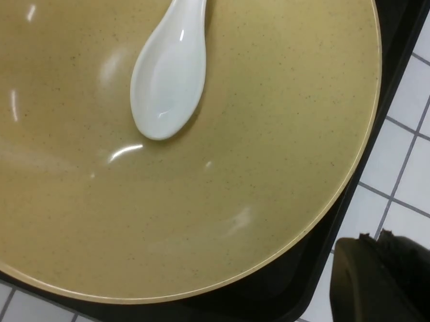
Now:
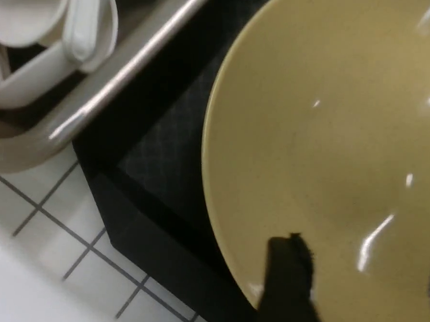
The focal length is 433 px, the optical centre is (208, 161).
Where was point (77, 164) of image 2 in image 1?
out of view
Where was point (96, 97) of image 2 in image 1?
out of view
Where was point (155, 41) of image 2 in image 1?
out of view
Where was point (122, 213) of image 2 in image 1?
out of view
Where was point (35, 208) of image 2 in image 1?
out of view
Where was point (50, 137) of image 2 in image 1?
out of view
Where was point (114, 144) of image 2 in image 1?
out of view
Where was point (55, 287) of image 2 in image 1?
out of view
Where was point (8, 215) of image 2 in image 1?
out of view
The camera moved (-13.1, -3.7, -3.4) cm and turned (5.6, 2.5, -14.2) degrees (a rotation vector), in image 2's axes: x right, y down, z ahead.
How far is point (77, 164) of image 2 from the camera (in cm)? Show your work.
Same point in image 1: out of view, so can't triangulate
Depth by eye ≈ 27.9 cm
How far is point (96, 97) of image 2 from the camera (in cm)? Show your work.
Same point in image 1: out of view, so can't triangulate
Depth by eye ≈ 20.0 cm
